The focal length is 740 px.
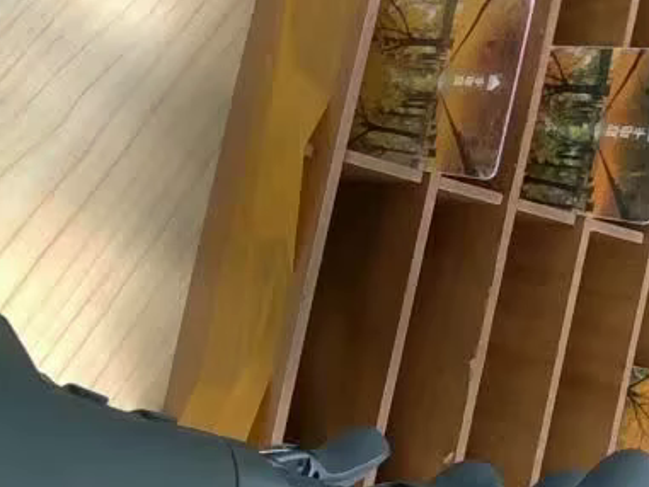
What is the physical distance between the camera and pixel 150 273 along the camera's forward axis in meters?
0.265

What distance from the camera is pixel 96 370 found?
10.14 inches

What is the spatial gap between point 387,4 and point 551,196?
3.14 inches

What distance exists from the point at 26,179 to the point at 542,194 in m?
0.159

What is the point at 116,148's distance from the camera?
256mm

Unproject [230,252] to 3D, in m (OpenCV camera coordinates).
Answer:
(-0.028, 0.003, 0.240)

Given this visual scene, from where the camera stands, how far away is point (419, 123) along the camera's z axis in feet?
0.732

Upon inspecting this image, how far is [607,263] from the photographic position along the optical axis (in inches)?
9.31

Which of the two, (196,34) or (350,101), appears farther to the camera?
(196,34)

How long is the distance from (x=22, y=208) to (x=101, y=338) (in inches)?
1.84

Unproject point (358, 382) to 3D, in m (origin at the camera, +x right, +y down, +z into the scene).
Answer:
(0.011, 0.042, 0.220)

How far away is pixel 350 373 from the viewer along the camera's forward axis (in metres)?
0.226

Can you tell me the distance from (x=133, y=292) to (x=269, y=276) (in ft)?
0.208

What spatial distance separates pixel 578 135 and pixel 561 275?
46 millimetres

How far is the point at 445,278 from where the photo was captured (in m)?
0.234

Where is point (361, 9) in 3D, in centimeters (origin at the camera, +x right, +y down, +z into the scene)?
(1.1, -6.5, 21.1)

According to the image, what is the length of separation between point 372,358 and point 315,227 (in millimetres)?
43

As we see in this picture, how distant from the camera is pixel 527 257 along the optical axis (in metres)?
0.238

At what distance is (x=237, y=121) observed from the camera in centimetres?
26.5
